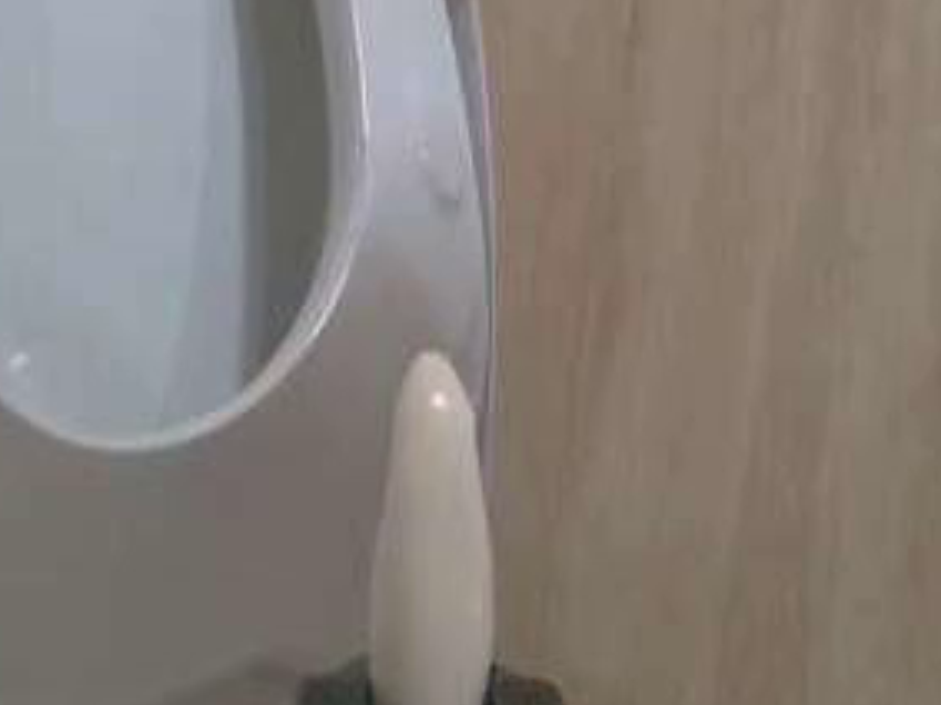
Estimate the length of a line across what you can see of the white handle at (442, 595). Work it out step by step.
Real size ~ 2.1 cm
Edges: (374, 595), (493, 595)
Size in pixels = 493 - 374 = 119 px
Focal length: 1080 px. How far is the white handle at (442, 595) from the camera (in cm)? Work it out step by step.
Depth = focal length * real size / size in pixels = 1080 * 2.1 / 119 = 19.1 cm
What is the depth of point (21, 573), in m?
0.308
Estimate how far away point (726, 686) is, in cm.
67.2
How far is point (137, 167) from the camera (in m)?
0.413
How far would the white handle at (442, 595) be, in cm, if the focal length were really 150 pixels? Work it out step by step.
Depth = focal length * real size / size in pixels = 150 * 2.1 / 119 = 2.6 cm
